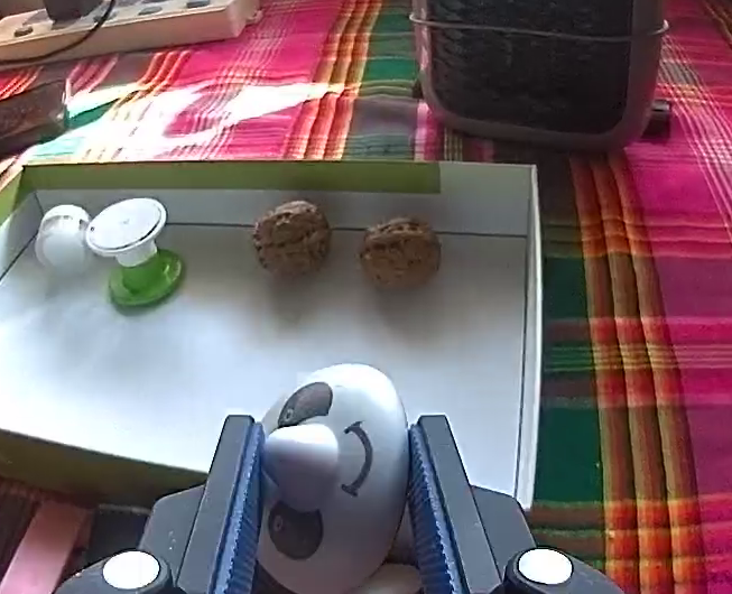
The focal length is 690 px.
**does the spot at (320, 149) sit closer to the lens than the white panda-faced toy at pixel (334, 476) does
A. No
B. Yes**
A.

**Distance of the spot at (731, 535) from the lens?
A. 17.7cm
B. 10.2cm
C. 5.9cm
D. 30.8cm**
A.

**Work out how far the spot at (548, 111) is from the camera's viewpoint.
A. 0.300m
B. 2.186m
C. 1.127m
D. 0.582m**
A.

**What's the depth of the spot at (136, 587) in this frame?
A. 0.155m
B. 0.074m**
B.

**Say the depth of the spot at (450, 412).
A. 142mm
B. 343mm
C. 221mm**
C.

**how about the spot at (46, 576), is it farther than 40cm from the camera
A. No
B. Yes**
A.

